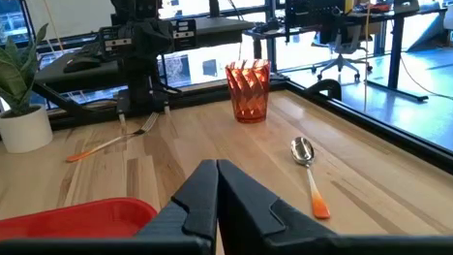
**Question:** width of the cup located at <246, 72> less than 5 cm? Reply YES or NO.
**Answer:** NO

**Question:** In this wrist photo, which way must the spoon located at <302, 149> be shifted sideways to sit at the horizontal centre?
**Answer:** Left

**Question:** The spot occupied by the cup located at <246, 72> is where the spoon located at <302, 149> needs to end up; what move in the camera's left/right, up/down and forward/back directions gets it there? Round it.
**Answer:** 6 cm to the left / 14 cm up / 13 cm forward

